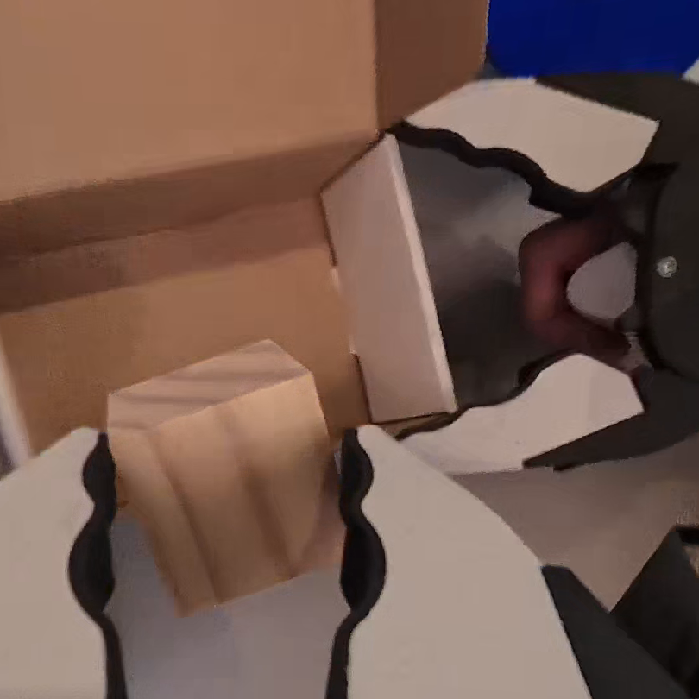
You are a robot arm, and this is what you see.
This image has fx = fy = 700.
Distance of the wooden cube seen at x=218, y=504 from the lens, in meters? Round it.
0.12 meters
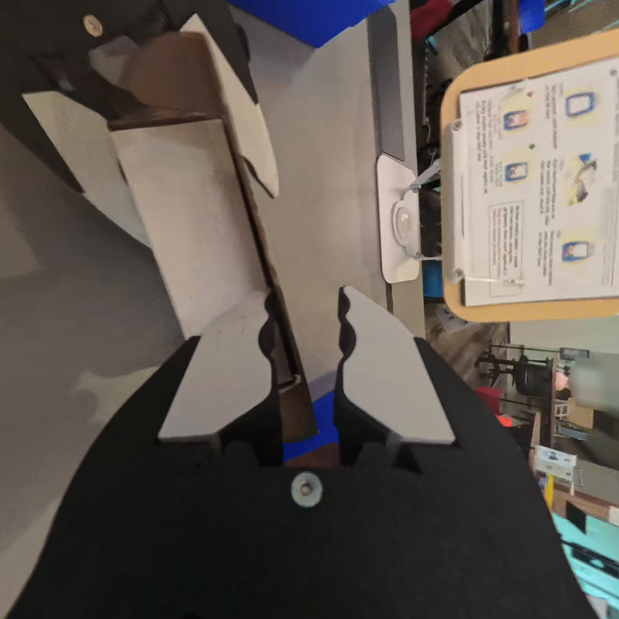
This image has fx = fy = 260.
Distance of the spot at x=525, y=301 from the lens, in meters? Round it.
0.37 meters
